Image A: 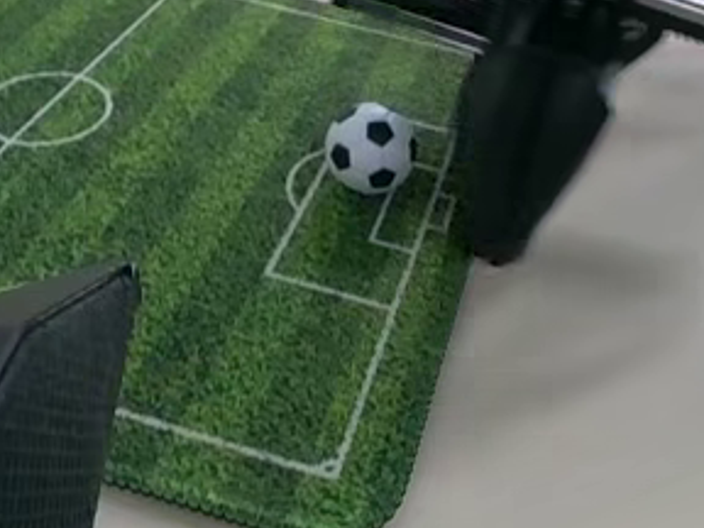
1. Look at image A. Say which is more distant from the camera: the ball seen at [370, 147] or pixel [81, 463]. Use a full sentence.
Between the ball seen at [370, 147] and pixel [81, 463], the more distant from the lens is the ball seen at [370, 147].
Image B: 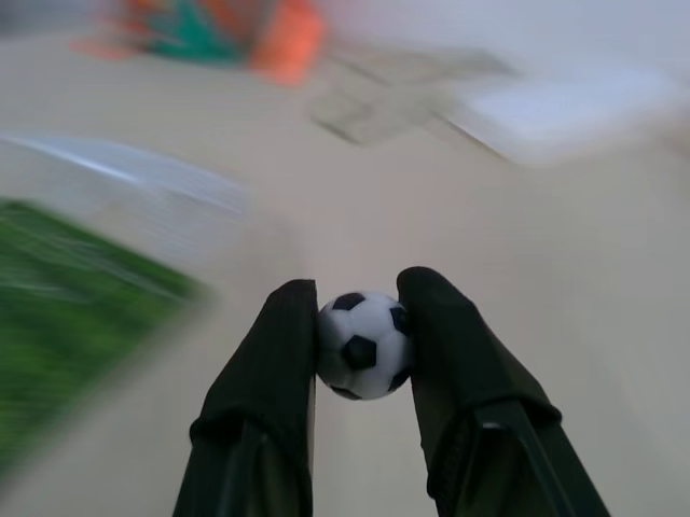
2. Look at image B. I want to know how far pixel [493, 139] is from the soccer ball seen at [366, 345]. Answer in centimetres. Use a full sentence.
The Euclidean distance from pixel [493, 139] to the soccer ball seen at [366, 345] measures 34.7 centimeters.
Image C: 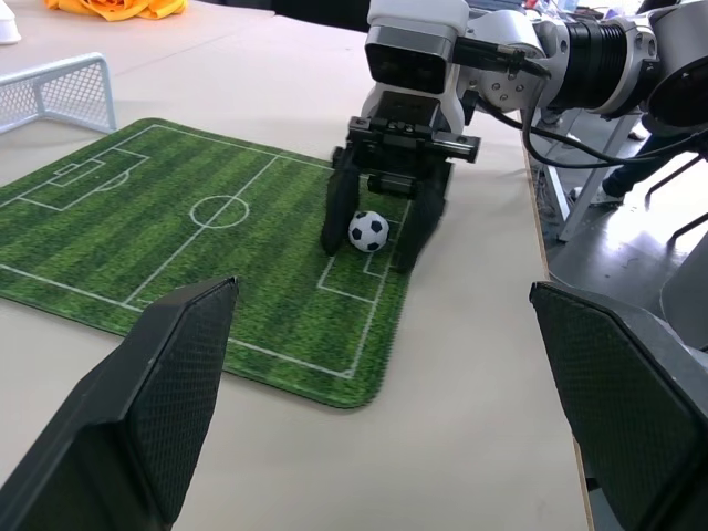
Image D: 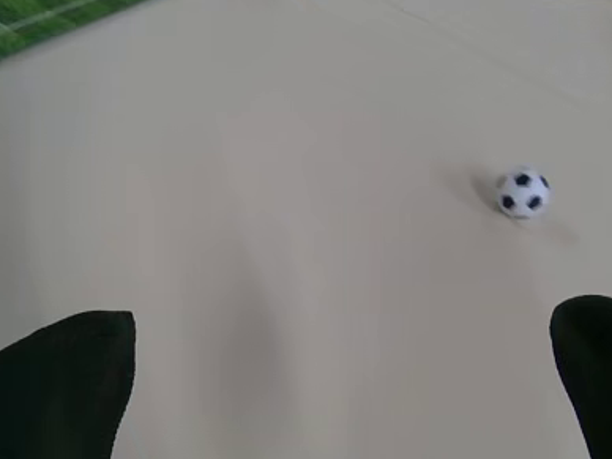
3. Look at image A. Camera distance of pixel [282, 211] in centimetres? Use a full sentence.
The camera sees pixel [282, 211] at a depth of 24.0 centimeters.
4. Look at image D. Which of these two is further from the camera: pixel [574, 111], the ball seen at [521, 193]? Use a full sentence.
Between the ball seen at [521, 193] and pixel [574, 111], the one that lies farther from the camera is pixel [574, 111].
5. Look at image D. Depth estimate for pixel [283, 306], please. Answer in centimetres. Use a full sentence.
The distance between the camera and pixel [283, 306] comes out to 21.1 centimeters.
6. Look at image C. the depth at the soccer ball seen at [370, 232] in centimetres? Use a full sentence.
In camera coordinates, the soccer ball seen at [370, 232] has a depth of 24.3 centimeters.
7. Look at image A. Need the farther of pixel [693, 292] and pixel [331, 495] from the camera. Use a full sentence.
Between pixel [693, 292] and pixel [331, 495], the object deeper in the scene is pixel [693, 292].
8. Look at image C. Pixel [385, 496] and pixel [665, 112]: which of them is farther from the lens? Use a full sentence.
Of pixel [385, 496] and pixel [665, 112], the camera is farther from pixel [665, 112].
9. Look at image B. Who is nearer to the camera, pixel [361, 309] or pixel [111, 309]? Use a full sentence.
Comparing how far pixel [361, 309] and pixel [111, 309] are from the camera, the nearer is pixel [361, 309].
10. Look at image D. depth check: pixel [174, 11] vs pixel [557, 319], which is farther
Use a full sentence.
Of pixel [174, 11] and pixel [557, 319], the more remote from the camera is pixel [174, 11].
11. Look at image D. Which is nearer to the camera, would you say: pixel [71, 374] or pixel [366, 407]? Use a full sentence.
Between pixel [71, 374] and pixel [366, 407], the lens is nearest to pixel [71, 374].
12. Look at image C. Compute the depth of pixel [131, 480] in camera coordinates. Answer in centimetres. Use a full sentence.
The range from the camera to pixel [131, 480] is 6.1 centimeters.
